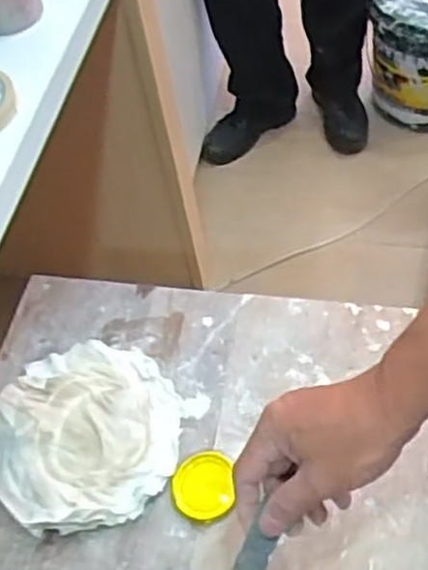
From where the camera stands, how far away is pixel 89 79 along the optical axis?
1076mm

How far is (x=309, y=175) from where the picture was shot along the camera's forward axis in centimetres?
172.7

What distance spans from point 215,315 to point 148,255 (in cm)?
69.0

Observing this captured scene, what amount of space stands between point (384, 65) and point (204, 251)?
0.627 metres

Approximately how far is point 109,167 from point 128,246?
0.676 feet

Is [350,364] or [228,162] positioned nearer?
[350,364]

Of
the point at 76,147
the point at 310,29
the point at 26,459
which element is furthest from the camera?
the point at 310,29

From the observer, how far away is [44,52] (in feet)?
2.635

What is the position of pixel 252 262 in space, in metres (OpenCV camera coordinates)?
(0.085, -0.051, 1.574)

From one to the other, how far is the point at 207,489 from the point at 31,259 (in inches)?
32.78

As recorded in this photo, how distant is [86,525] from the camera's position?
2.122 ft

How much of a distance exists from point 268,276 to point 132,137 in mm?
515

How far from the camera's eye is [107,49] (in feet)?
3.346

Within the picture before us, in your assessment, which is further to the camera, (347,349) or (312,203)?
(312,203)

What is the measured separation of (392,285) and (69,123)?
2.800 feet

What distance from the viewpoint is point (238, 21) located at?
1534mm

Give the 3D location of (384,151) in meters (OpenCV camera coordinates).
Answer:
(0.426, -0.331, 1.741)

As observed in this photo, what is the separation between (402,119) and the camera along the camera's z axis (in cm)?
176.5

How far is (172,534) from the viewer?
0.643 metres

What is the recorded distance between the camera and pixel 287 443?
48.8 cm

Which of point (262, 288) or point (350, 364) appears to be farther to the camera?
point (262, 288)

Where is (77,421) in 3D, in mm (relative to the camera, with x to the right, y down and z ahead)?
(-127, 126, 695)

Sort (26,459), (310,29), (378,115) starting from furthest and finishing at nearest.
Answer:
1. (378,115)
2. (310,29)
3. (26,459)
